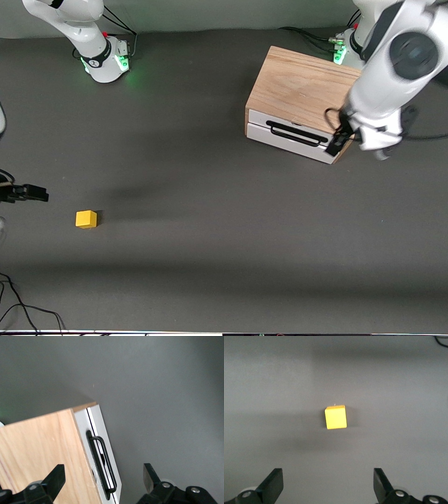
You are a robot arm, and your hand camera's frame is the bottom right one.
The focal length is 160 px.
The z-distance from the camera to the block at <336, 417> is 38.8 cm.
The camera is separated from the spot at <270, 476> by 13.2 cm.
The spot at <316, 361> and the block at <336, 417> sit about 15.8 cm from each other.
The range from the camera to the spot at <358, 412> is 43.2 cm.
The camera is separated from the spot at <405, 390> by 41.3 cm.
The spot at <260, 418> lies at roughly 44.8 cm from the camera.
